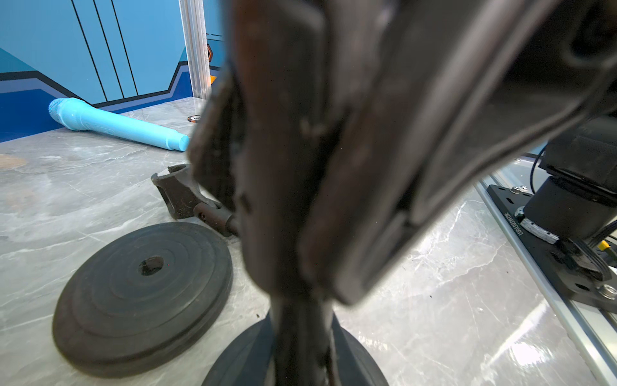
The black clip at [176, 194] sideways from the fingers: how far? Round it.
left 12 cm

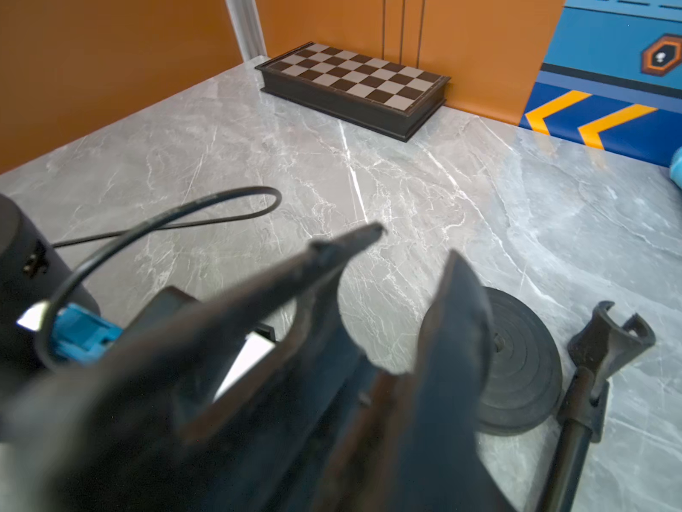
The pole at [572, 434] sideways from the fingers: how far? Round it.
right 13 cm

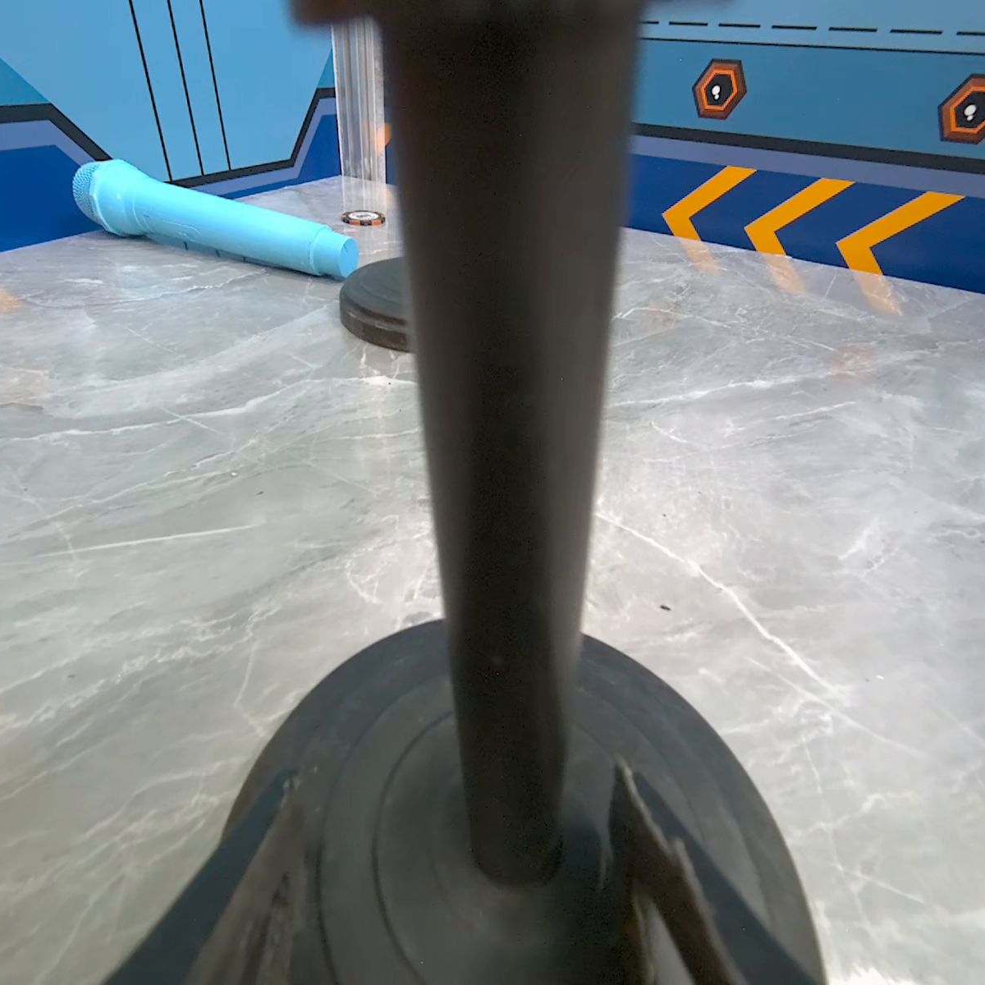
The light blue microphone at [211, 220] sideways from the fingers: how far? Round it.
left 18 cm

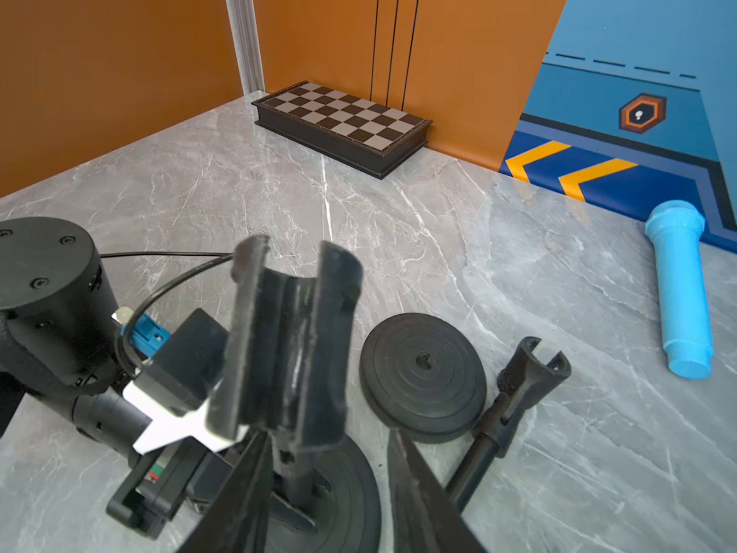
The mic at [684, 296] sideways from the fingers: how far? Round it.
right 35 cm

